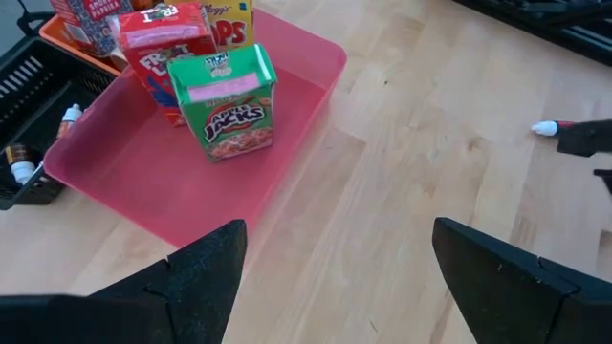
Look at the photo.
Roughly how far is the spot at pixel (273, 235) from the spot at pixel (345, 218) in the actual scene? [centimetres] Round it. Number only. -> 8
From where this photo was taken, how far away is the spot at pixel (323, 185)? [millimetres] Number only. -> 343
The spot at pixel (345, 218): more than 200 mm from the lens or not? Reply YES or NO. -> YES
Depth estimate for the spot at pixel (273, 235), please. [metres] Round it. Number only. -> 0.32
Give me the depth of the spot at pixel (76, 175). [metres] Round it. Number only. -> 0.30
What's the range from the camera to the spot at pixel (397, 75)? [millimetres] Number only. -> 403
